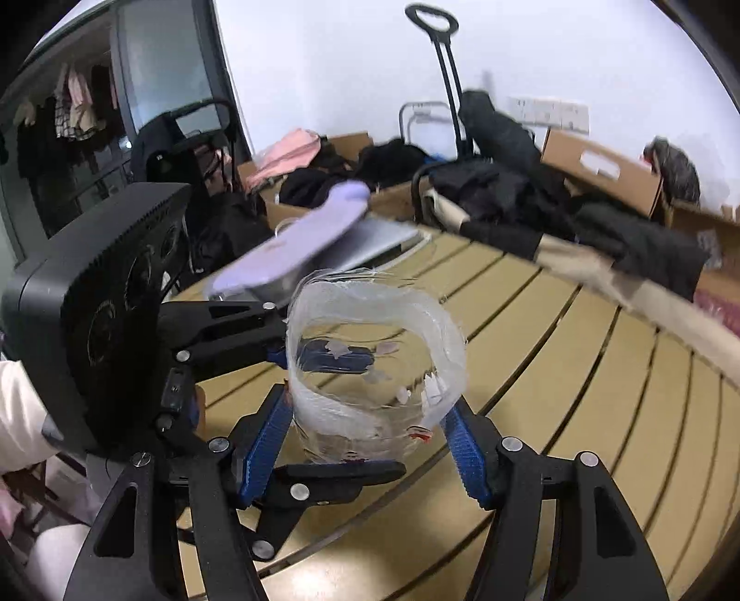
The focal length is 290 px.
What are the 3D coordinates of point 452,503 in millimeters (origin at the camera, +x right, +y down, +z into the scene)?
(55, 122, 145)

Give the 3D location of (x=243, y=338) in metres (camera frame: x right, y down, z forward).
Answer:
(-0.065, 0.014, 0.142)

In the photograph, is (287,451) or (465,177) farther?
(465,177)

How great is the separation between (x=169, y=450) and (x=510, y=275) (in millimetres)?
358

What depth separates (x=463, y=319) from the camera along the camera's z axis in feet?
0.905

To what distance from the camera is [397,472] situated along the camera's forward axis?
0.385 ft

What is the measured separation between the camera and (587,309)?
0.242 metres

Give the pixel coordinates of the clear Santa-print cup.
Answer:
(370, 370)

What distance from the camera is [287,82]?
1.223 m

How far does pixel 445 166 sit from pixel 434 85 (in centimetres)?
54.1

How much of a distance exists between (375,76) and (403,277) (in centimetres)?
108.6

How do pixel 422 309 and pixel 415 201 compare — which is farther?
pixel 415 201

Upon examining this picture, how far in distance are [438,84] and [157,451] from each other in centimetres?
111.6

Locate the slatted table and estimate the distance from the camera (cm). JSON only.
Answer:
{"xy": [578, 370], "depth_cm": 19.3}

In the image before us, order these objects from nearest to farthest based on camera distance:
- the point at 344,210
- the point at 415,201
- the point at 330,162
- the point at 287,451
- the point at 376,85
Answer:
1. the point at 287,451
2. the point at 344,210
3. the point at 415,201
4. the point at 376,85
5. the point at 330,162

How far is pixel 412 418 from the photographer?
92 mm

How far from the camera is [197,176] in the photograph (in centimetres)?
83.8

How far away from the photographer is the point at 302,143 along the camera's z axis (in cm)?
119.6

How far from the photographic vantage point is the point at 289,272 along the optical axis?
295 millimetres
